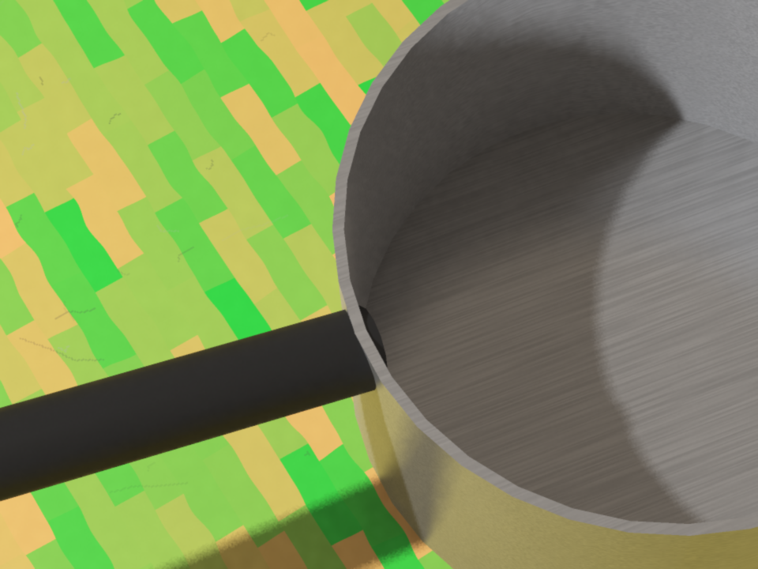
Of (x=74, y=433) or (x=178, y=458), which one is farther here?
(x=178, y=458)

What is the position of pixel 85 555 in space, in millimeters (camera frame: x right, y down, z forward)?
(-83, 77, 706)

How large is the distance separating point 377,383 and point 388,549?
8.8cm

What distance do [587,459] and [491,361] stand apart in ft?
0.133

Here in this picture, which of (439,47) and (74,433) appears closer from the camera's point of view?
(74,433)

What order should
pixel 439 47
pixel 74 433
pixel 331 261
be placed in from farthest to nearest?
pixel 331 261, pixel 439 47, pixel 74 433

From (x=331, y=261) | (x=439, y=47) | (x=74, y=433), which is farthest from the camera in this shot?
(x=331, y=261)

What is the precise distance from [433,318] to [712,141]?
10.2 centimetres

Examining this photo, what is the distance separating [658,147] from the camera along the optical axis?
0.753 metres

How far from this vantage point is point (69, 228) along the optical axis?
0.748 m

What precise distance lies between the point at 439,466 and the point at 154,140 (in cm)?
17.7

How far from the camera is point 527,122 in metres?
0.751

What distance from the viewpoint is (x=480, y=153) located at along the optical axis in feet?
2.469

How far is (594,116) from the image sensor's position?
757 mm

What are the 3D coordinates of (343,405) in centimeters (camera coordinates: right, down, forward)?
(-1.0, 3.5, 72.4)

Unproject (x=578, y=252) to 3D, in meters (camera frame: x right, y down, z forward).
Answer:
(0.059, -0.009, 0.739)

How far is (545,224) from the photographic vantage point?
74.3cm

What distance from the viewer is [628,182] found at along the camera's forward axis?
748 mm

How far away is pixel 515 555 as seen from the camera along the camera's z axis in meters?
0.654

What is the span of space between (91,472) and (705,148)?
0.768ft

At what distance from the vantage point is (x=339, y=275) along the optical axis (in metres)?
0.637
